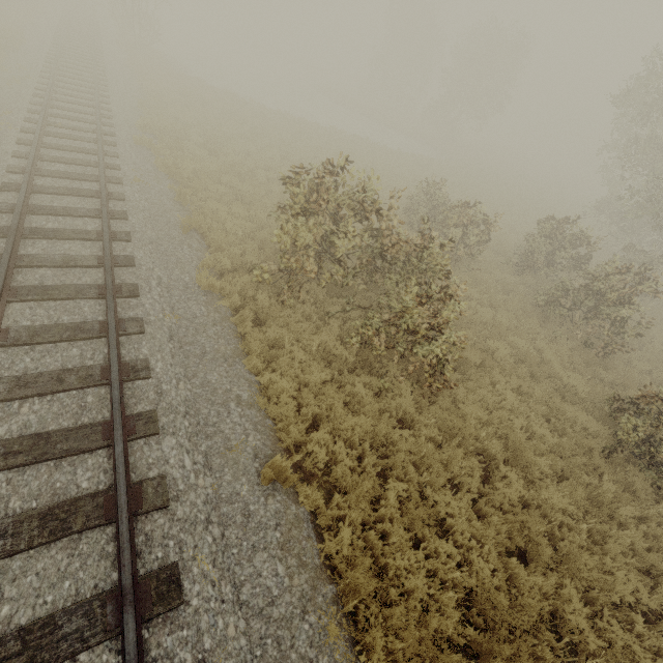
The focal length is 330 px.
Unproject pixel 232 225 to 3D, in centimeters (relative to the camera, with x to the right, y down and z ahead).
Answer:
(-300, -322, 1005)

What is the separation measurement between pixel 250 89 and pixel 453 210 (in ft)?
95.0

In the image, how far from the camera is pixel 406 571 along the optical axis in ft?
15.1

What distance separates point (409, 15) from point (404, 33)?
168 inches

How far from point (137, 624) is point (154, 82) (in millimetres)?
25128

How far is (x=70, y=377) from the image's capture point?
491 centimetres

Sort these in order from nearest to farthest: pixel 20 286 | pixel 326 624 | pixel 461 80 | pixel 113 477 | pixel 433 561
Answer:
1. pixel 326 624
2. pixel 113 477
3. pixel 433 561
4. pixel 20 286
5. pixel 461 80

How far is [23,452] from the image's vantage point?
405 centimetres

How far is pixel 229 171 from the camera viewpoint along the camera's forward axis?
13336 millimetres

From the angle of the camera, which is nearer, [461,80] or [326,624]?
[326,624]

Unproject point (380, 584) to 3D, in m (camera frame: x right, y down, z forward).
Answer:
(0.65, 3.35, 4.39)

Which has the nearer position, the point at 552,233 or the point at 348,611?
the point at 348,611

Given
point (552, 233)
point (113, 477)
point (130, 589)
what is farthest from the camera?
point (552, 233)

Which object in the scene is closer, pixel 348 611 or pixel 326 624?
pixel 326 624

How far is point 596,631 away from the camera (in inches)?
197

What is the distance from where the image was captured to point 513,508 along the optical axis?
5.74 meters

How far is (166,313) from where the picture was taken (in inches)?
258

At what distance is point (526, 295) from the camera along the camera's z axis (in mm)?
13219

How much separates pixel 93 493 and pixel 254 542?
2021mm

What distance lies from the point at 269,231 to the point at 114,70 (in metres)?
17.7

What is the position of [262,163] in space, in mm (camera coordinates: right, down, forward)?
(-3171, -7748, 15258)

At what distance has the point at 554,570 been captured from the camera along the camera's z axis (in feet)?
17.3
